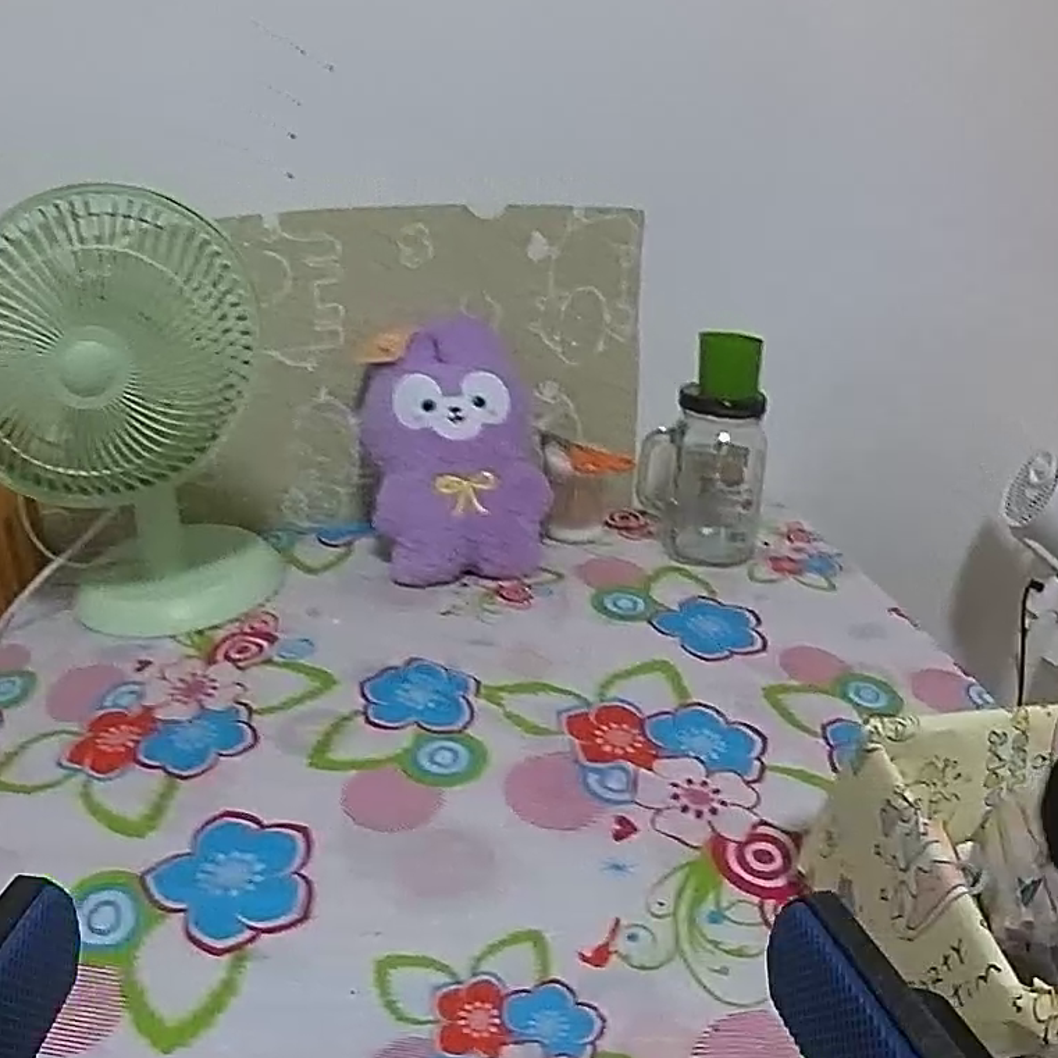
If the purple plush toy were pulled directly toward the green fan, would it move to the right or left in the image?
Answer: left
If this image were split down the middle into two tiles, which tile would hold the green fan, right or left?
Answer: left
